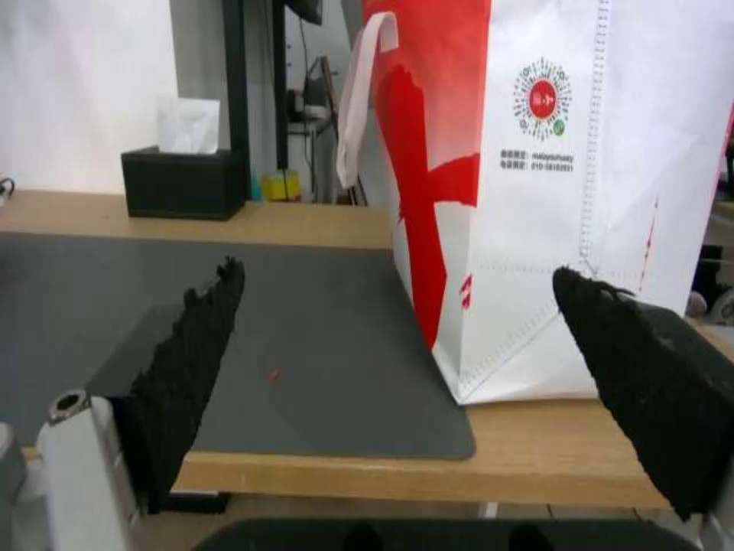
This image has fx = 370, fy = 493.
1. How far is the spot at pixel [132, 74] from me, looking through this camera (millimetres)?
826 millimetres.
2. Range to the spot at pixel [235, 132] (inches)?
About 38.2 inches.
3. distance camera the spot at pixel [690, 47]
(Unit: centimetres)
Maybe 27.6 centimetres.
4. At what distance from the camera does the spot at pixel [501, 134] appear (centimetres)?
The spot at pixel [501, 134] sits about 28.1 centimetres away.
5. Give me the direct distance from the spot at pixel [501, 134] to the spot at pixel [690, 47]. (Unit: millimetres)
Around 146 millimetres, point to point.
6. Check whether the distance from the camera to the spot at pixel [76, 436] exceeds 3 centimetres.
yes
